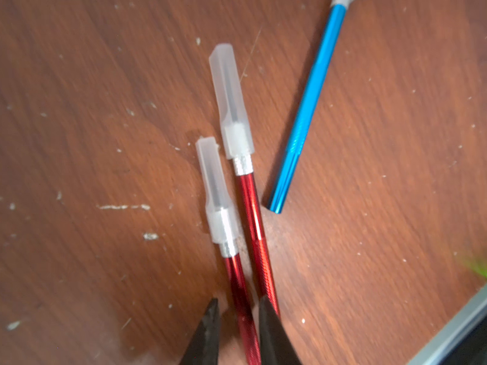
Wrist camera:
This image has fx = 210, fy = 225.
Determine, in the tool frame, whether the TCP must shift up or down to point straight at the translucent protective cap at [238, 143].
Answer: up
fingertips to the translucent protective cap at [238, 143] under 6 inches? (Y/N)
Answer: Y
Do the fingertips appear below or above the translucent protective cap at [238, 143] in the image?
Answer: below
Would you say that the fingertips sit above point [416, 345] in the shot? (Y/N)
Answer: Y
